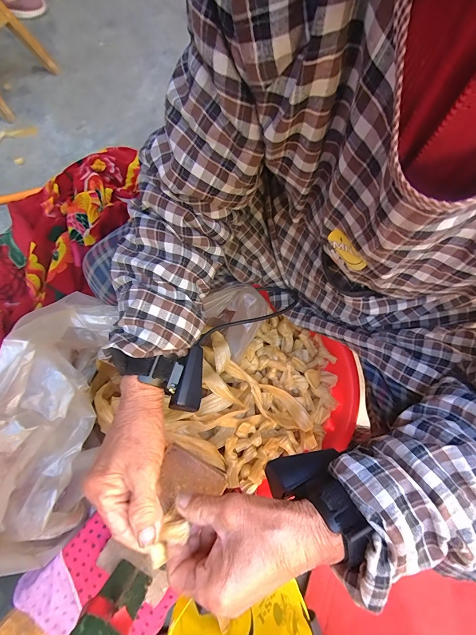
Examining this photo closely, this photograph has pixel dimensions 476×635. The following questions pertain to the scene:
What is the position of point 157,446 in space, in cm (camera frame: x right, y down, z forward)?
(-6.8, 11.0, 24.9)

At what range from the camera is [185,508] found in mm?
242

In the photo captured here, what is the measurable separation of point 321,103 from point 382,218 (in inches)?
2.97

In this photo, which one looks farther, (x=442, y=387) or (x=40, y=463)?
(x=40, y=463)

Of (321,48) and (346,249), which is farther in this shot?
(346,249)

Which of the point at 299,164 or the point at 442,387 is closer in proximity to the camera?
the point at 299,164

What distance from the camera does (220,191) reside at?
0.260 meters

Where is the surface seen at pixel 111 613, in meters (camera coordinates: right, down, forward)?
(-0.102, 0.238, 0.235)

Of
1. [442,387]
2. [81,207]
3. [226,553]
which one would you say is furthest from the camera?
[81,207]

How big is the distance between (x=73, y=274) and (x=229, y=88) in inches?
16.72

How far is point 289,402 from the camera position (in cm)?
45.5

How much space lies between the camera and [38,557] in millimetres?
311

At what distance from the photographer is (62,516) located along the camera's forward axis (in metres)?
0.303

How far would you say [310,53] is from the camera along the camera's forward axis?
0.145 meters

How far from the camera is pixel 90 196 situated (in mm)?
535

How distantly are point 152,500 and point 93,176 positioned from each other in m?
0.558

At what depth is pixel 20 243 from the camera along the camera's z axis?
524mm

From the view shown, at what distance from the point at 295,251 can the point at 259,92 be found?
22.7 centimetres

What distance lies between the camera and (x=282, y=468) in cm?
26.7

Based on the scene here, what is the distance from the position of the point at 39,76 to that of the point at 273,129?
1293 mm

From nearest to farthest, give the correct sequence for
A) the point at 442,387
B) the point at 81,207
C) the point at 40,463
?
the point at 442,387 → the point at 40,463 → the point at 81,207

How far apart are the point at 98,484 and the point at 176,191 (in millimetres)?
252

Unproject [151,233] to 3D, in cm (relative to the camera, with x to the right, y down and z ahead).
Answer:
(-8.3, -8.1, 28.3)
